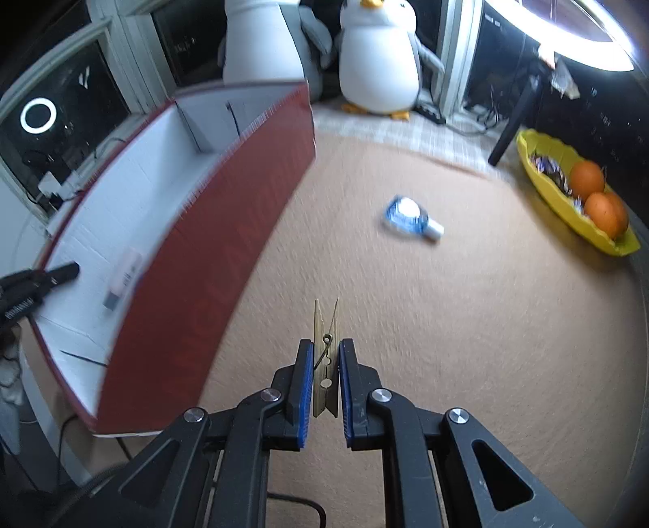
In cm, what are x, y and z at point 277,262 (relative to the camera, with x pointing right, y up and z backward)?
(-4.3, 1.8, -21.6)

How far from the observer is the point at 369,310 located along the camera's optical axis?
0.19 m

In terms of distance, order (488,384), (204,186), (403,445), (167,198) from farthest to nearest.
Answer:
(167,198), (488,384), (204,186), (403,445)

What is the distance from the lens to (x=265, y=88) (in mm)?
196

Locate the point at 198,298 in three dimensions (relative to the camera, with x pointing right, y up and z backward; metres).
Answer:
(-0.082, -0.010, -0.146)

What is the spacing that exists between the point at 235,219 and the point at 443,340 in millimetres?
180

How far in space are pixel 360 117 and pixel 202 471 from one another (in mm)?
413

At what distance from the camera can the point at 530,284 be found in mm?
191

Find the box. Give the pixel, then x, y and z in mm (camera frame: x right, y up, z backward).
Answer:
(227, 252), at (-69, 21, -167)

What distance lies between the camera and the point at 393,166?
0.26 metres

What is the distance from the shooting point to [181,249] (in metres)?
0.12

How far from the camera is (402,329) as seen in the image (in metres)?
0.18

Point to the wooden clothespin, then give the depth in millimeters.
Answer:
(324,353), 113 millimeters

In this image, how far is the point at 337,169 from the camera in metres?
0.26

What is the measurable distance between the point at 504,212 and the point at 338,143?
22.2 cm

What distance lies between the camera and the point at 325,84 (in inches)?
12.75

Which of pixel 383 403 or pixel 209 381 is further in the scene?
pixel 209 381

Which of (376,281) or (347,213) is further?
(347,213)

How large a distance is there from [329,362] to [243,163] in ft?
0.45

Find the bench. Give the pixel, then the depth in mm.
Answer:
(466, 325), 182 mm
